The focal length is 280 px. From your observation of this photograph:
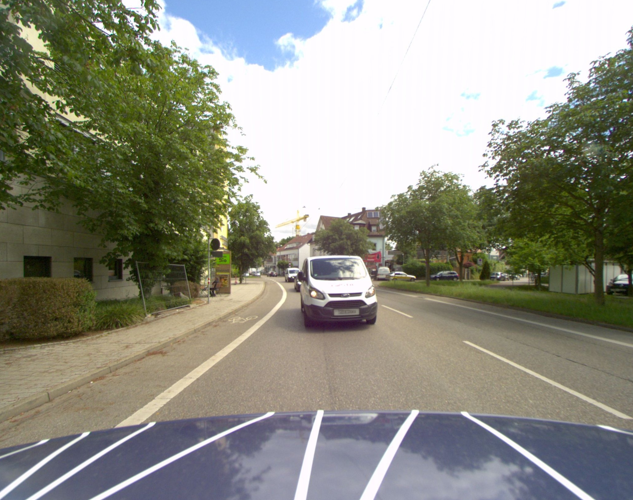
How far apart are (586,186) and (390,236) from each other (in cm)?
1381

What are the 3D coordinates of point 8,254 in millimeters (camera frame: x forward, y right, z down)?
(7629, -8182, 131)

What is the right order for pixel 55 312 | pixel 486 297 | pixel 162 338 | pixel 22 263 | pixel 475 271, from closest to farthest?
pixel 55 312 < pixel 162 338 < pixel 22 263 < pixel 486 297 < pixel 475 271

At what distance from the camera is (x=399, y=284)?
25.5 meters

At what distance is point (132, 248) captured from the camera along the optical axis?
950 cm

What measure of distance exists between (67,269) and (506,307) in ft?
53.5

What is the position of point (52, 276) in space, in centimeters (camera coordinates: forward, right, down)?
(879, -814, 84)

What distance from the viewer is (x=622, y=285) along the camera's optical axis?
57.8 ft

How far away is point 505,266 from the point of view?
54003 mm

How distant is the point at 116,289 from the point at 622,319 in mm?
17274

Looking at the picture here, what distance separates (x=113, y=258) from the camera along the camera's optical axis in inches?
386

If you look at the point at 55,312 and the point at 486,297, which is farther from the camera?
the point at 486,297

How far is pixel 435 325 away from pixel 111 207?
9.95m

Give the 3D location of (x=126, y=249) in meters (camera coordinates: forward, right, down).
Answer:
(9.14, -6.08, 0.01)

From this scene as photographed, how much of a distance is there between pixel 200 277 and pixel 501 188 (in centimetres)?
1466

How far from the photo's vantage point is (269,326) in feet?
27.9

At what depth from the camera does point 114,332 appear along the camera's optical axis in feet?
25.7

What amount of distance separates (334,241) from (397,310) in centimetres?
3178

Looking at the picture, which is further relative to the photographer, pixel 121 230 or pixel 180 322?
pixel 180 322

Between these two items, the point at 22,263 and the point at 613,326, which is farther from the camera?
the point at 22,263

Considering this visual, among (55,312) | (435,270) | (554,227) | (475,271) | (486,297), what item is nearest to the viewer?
(55,312)

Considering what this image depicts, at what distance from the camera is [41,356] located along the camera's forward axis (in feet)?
19.0

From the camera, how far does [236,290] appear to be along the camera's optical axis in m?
23.5
